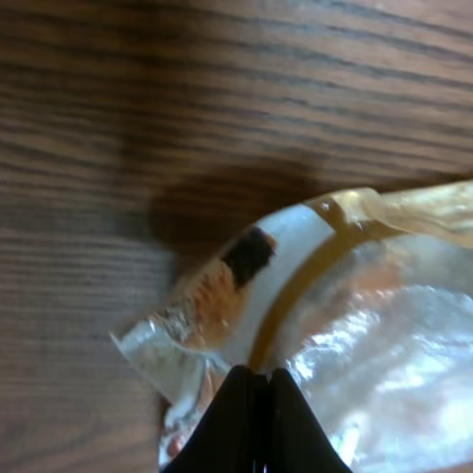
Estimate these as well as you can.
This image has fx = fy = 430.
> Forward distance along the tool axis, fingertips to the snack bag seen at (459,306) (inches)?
Along the gripper's pointing direction, the snack bag seen at (459,306) lies ahead of the fingertips by 1.5 inches.
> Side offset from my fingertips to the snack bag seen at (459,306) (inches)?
To line the gripper up with the snack bag seen at (459,306), it needs to move 2.5 inches right.
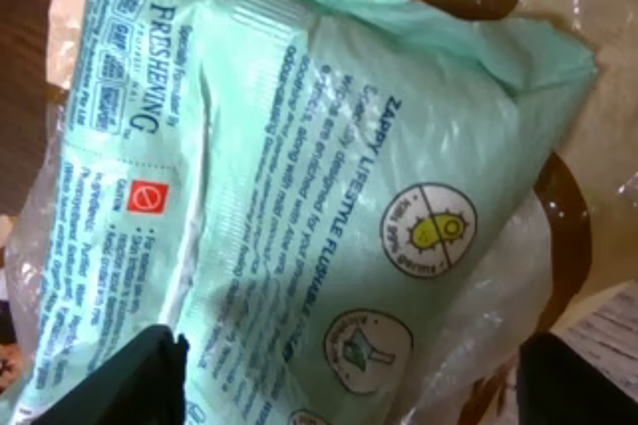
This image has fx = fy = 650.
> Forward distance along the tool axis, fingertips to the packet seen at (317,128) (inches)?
Along the gripper's pointing direction, the packet seen at (317,128) lies ahead of the fingertips by 0.2 inches.
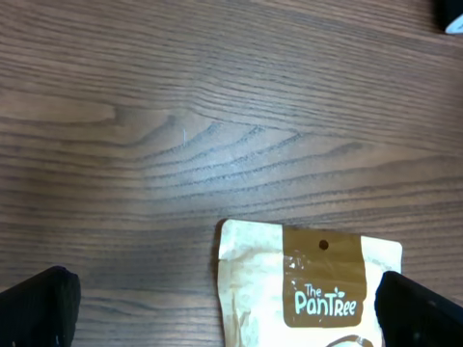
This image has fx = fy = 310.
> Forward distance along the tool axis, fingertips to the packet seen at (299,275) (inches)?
Along the gripper's pointing direction, the packet seen at (299,275) lies ahead of the fingertips by 3.6 inches.
